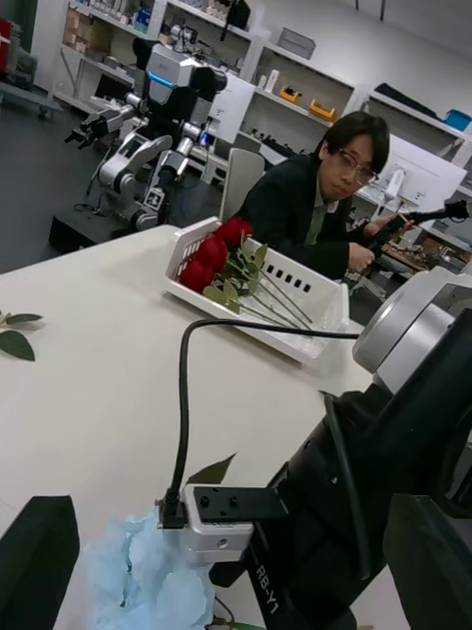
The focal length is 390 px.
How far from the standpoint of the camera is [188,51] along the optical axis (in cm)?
202.6

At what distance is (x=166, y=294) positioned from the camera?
770mm

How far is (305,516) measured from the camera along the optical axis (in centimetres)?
24.4

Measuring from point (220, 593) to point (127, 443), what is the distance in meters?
0.177

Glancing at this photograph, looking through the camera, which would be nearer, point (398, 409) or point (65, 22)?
point (398, 409)

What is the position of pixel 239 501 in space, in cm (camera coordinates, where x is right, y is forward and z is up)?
(0.4, 24.7, -12.0)

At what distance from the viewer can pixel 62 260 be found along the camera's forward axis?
0.716 meters

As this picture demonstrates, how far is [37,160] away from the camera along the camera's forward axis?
141.95 inches

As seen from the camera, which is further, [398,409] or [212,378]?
[212,378]

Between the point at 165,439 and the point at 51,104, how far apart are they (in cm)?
619.7

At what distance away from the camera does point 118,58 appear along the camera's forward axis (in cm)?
572.2

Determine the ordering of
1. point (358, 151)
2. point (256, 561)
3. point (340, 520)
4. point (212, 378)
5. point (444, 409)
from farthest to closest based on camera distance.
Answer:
1. point (358, 151)
2. point (212, 378)
3. point (256, 561)
4. point (340, 520)
5. point (444, 409)

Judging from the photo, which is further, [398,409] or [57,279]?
[57,279]

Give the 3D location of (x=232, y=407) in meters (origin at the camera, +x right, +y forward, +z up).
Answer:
(-0.002, 0.565, -0.135)

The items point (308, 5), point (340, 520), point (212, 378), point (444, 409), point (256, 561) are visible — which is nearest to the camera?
point (444, 409)

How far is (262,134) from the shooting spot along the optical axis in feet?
18.661

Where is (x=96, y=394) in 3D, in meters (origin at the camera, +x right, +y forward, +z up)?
(-0.170, 0.479, -0.099)

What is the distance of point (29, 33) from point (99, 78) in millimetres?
1169

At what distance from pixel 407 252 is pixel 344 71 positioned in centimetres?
350.8

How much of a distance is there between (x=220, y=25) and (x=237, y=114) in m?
3.441

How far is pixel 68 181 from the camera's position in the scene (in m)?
3.478

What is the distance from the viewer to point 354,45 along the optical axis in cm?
505.2

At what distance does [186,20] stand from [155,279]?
6186 mm
